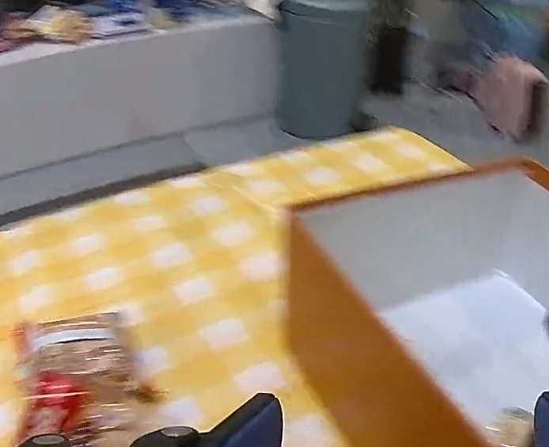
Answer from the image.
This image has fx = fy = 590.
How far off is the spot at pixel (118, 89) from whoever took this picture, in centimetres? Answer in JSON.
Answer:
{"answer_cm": 151.5}
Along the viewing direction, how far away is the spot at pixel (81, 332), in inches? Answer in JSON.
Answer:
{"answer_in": 14.1}
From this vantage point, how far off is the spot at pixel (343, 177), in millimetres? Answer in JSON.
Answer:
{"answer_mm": 604}
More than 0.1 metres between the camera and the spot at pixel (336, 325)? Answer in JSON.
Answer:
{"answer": true}
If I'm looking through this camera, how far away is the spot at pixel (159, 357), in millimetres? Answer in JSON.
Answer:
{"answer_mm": 395}
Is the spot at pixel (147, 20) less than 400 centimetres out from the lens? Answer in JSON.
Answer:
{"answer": true}
